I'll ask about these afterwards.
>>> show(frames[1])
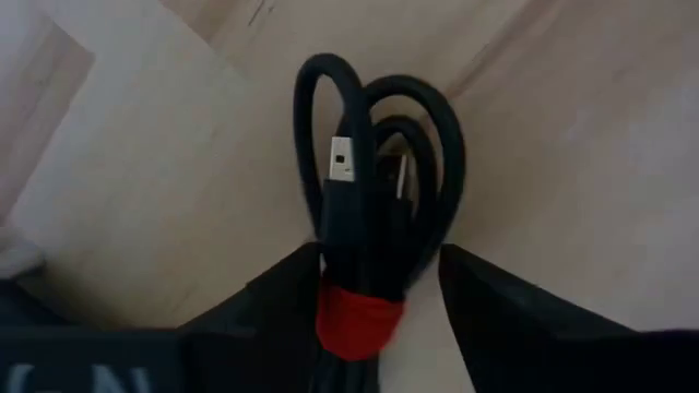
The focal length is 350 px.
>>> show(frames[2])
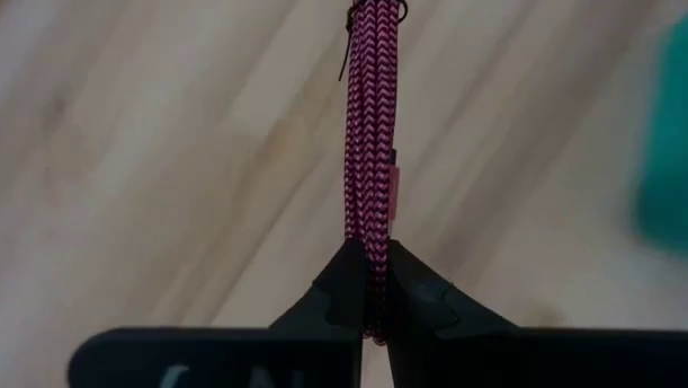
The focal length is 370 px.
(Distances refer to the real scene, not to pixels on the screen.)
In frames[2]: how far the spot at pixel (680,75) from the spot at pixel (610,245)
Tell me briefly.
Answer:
Roughly 3.2 in in a straight line.
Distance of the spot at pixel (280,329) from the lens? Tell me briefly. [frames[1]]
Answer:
Roughly 2.6 in from the viewpoint.
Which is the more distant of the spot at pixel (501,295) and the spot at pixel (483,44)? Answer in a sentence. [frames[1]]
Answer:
The spot at pixel (483,44) is the farther one.
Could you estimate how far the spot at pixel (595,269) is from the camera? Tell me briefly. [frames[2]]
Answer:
Maybe 6.7 in.
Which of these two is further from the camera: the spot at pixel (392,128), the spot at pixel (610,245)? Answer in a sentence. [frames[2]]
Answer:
The spot at pixel (610,245), it's more distant.
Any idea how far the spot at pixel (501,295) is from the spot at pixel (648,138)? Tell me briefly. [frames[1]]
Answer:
Close to 3.3 in.
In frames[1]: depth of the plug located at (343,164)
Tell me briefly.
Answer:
About 3.7 in.
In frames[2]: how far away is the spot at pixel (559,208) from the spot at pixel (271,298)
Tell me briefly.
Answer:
Looks like 5.4 in.
